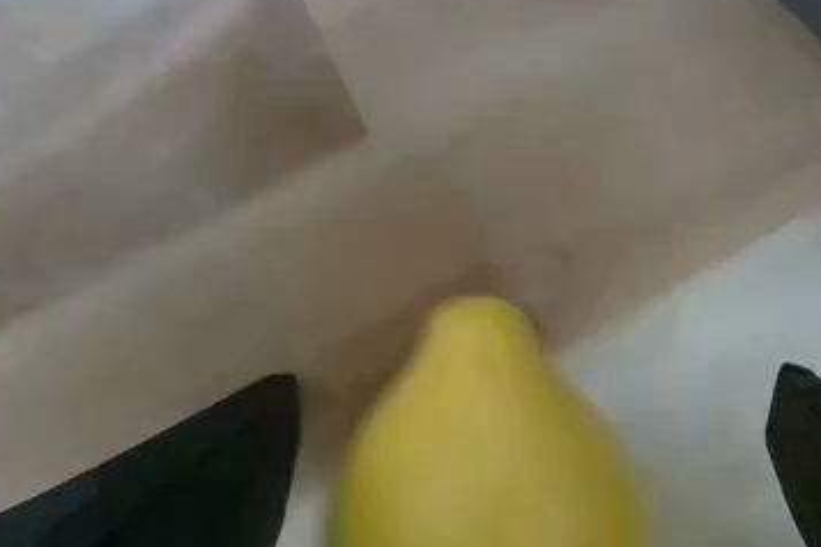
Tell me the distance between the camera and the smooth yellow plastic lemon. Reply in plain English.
The estimated depth of the smooth yellow plastic lemon from the camera is 9.8 cm.
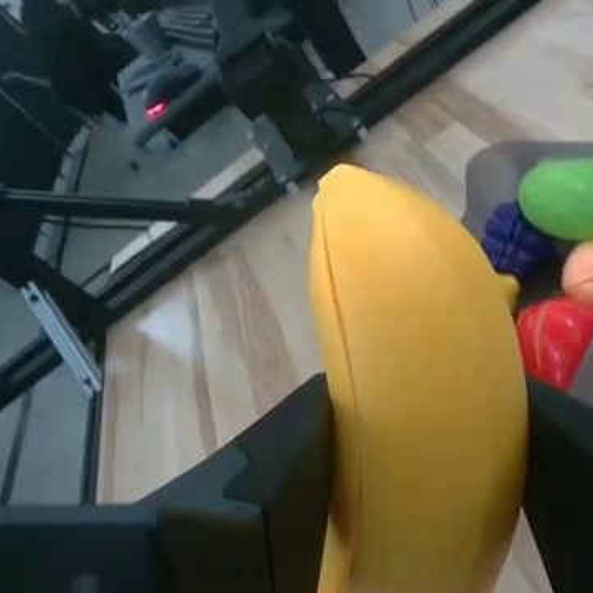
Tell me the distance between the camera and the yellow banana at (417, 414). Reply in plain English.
The estimated depth of the yellow banana at (417, 414) from the camera is 8.2 cm.
